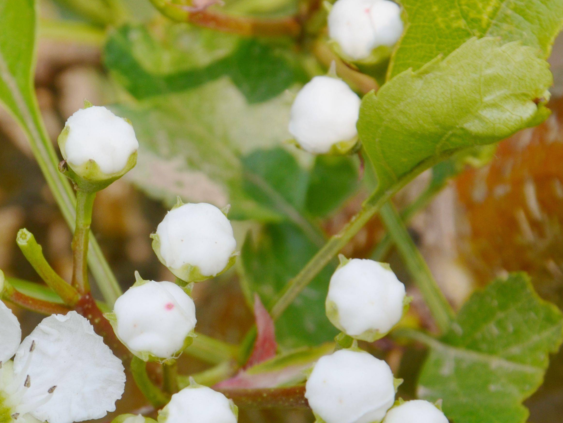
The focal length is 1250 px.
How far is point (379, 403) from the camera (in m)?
0.073
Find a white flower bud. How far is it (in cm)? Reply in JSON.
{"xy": [350, 391], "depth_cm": 7.2}
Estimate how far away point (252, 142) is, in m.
0.099
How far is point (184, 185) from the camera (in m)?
0.096
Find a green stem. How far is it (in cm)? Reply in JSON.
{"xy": [332, 248], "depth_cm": 7.9}
